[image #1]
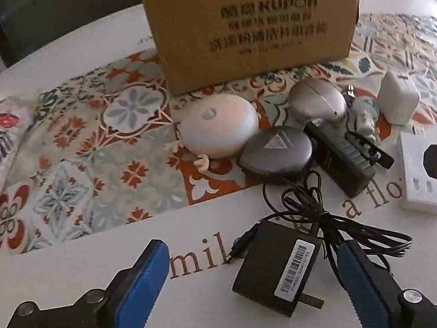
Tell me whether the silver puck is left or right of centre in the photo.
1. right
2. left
1
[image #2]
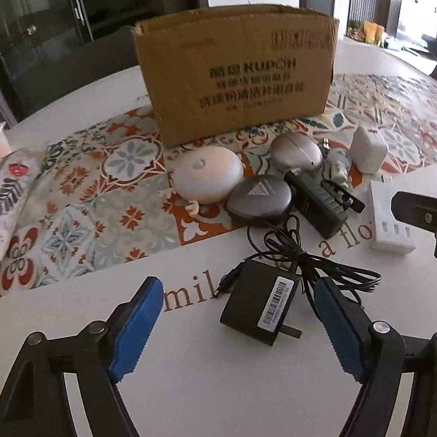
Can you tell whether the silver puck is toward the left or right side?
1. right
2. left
1
